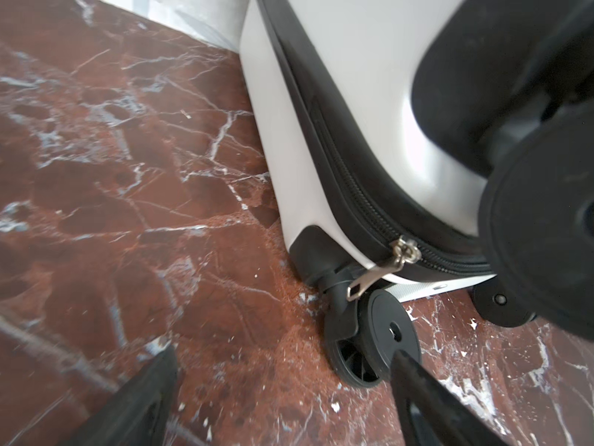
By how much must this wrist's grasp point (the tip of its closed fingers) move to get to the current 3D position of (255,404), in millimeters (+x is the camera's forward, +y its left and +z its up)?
(58, 19, -53)

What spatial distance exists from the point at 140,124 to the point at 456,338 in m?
0.371

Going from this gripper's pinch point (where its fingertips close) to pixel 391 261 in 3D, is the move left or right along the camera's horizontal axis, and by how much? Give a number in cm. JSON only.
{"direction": "right", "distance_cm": 5.0}

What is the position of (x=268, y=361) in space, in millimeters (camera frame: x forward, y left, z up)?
(168, 20, -87)

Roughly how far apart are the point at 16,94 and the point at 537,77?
0.301 meters

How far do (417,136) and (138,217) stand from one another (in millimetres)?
179

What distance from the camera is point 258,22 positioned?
0.249 meters

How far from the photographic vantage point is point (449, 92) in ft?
0.309

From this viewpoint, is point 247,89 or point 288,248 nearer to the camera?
point 288,248

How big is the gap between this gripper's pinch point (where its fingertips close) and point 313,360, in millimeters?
101

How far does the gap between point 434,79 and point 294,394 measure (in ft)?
0.586

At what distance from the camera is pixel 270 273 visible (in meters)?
0.203

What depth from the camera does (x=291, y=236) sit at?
0.204 m

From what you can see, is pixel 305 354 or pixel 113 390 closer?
pixel 113 390

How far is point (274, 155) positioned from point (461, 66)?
0.167 metres

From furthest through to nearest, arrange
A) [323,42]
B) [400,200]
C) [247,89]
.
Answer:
[247,89] → [323,42] → [400,200]

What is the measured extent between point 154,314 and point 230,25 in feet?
1.307

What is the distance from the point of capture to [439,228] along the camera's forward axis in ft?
0.362

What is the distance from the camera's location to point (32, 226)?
139 millimetres

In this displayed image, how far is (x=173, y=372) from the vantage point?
3.61 inches

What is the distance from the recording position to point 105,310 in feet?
0.450

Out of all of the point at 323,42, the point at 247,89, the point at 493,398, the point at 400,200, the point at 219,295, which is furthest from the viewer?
the point at 247,89

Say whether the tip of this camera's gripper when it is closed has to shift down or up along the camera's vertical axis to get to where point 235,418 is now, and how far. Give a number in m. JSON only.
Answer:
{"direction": "down", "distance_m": 0.055}

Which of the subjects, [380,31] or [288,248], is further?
[288,248]

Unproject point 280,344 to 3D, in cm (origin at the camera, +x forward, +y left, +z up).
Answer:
(17.8, 1.2, -8.1)

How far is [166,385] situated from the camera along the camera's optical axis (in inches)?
3.38

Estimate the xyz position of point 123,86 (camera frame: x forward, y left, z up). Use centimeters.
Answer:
(22.6, 16.5, 12.0)
